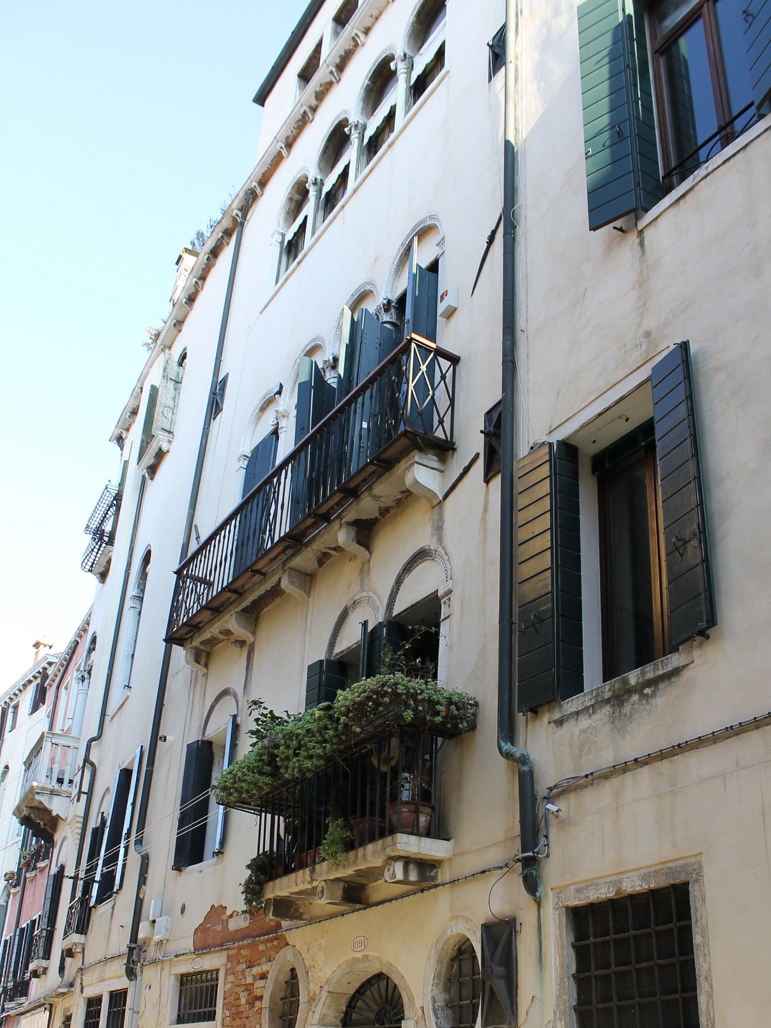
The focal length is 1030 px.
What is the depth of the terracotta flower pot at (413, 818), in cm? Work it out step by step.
Endpoints: (388, 814), (432, 814)
Real size ≈ 31.0 cm
Size in pixels = 432 - 388 = 44 px
Distance = focal length × real size / size in pixels = 1030 × 31.0 / 44 = 725.7 cm
